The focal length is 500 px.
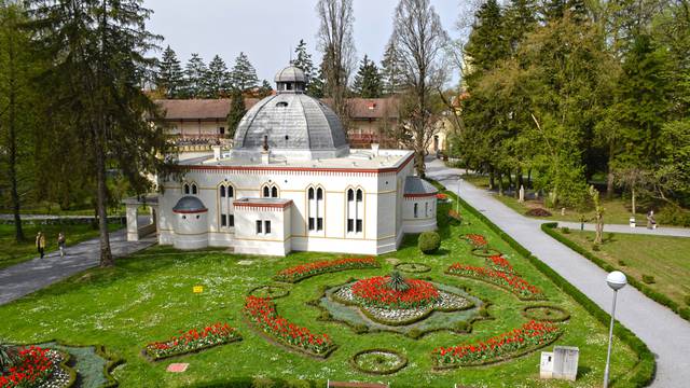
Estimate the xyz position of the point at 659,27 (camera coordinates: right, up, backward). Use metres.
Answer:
(30.20, 16.01, -47.75)

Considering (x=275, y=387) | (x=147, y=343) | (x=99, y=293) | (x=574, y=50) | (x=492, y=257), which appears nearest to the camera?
(x=275, y=387)

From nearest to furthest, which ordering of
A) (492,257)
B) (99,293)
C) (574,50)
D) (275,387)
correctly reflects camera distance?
(275,387) → (99,293) → (492,257) → (574,50)

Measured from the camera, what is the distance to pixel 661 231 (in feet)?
133

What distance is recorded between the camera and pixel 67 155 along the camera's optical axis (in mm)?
30016

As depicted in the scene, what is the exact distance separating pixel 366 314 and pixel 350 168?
12409 millimetres

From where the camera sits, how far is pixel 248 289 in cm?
2783

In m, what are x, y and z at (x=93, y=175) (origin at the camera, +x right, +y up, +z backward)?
(-15.88, 1.19, -31.34)

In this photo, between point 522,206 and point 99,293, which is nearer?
point 99,293

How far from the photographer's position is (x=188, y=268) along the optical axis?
31.5 m

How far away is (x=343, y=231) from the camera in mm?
35094

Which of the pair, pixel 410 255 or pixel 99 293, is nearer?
pixel 99 293

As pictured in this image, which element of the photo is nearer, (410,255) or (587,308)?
(587,308)

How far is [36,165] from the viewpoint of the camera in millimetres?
37062

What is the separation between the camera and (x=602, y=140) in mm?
50969

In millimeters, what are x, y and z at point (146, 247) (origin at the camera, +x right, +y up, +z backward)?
(-14773, -3964, -36906)

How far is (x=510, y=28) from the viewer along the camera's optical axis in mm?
56219

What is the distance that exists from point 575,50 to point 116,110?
40217mm

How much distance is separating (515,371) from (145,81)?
26576 mm

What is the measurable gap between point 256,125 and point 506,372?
90.2ft

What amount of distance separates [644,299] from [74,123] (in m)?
33.8

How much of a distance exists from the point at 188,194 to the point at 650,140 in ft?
133

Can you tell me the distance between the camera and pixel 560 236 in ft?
124
